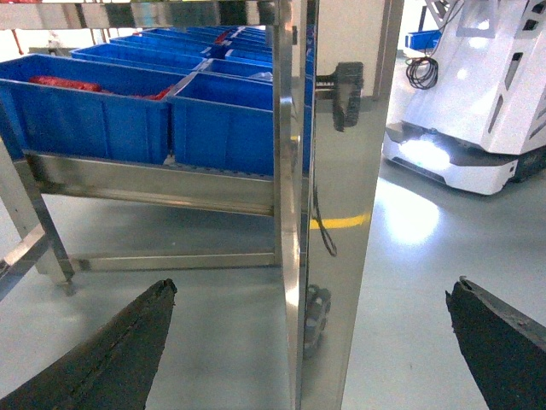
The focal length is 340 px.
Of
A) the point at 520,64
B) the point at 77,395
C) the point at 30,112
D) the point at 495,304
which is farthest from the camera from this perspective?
the point at 520,64

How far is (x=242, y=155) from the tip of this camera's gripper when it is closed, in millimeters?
802

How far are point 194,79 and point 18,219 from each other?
0.586 m

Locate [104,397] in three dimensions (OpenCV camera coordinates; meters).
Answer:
(-0.036, 0.038, 0.071)

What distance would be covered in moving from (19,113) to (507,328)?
3.279 ft

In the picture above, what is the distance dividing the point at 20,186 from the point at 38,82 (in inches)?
16.36

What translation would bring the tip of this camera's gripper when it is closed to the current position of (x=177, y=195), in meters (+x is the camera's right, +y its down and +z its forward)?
(-0.268, -0.070, 0.775)

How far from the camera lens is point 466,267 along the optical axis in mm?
1009

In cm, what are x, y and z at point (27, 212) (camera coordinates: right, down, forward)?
(-54.7, -0.3, 74.5)

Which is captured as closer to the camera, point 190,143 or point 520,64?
point 190,143

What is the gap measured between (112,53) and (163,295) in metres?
1.590

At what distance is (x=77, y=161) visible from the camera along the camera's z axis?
2.666ft

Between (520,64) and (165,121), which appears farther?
(520,64)

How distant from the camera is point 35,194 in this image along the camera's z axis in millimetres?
752

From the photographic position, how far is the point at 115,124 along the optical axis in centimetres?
81.3

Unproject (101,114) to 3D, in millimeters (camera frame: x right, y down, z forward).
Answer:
(-415, -232, 799)

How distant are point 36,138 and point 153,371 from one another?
952 millimetres

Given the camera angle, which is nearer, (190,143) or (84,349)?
(84,349)

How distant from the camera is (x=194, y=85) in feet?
3.284

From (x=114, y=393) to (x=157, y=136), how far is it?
0.832 metres

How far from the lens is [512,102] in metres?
1.274

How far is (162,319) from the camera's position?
0.096 m

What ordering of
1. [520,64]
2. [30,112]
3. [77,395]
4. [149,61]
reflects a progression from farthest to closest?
[149,61]
[520,64]
[30,112]
[77,395]

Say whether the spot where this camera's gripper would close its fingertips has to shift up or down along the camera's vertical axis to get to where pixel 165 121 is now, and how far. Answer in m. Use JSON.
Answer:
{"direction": "up", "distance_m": 0.245}

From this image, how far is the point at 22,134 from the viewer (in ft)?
2.650

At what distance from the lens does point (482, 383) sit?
0.280 feet

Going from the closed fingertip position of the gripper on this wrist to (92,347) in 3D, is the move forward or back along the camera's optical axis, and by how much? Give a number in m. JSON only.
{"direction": "back", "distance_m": 0.027}
